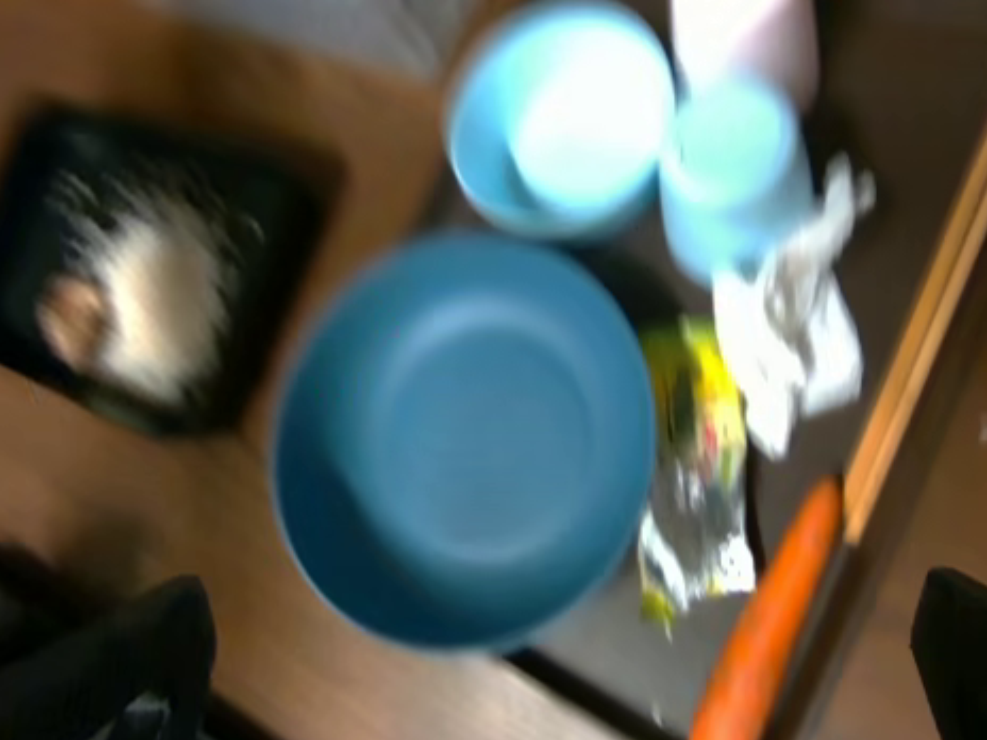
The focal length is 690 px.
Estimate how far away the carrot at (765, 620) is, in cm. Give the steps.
Physical size ≈ 2.3 cm
Edges: (742, 612), (796, 632)
Apparent size = √((796 - 742)² + (632 - 612)²) = 58 px
Depth = focal length × physical size / apparent size = 690 × 2.3 / 58 = 27.4 cm
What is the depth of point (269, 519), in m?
0.410
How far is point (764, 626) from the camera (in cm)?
29.3
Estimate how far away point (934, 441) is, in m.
0.306
